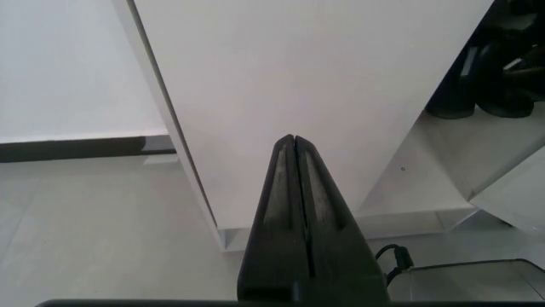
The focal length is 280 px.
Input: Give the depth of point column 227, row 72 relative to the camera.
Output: 21.3 cm
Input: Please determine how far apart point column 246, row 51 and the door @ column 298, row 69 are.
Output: 4.4 cm
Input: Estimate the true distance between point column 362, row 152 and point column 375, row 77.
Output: 9.9 cm
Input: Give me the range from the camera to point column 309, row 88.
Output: 23.4 cm
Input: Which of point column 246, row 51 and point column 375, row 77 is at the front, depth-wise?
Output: Point column 246, row 51
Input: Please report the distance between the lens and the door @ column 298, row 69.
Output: 21.9 cm
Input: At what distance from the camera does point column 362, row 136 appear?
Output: 29.1 cm
